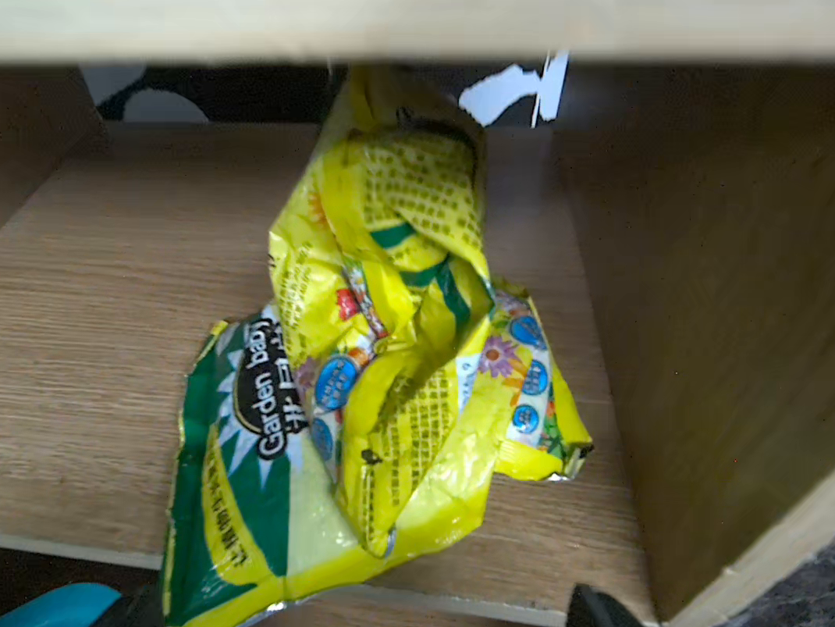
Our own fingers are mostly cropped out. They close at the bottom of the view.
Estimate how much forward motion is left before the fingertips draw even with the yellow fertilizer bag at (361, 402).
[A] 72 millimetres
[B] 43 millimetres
[B] 43 millimetres

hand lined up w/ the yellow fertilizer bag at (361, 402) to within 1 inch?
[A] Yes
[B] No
[A] Yes

